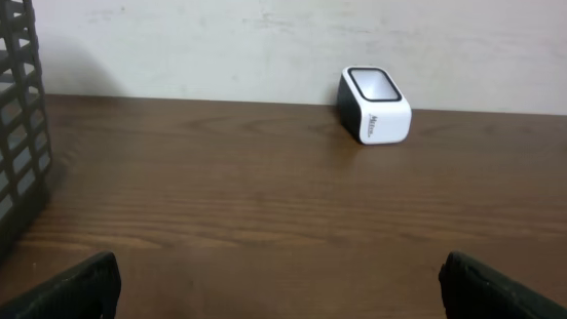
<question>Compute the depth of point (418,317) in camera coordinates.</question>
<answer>Around 0.276m.</answer>
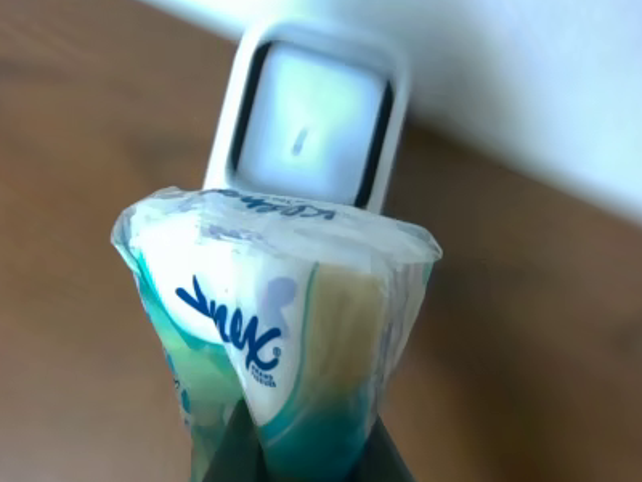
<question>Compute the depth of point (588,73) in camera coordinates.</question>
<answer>Around 0.384m.</answer>
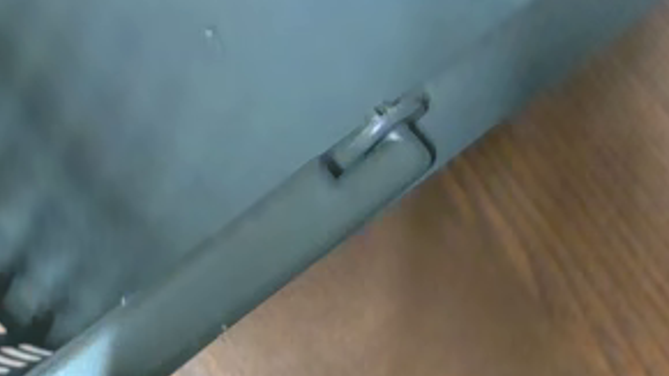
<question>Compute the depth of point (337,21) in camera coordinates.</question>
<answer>Around 0.442m.</answer>
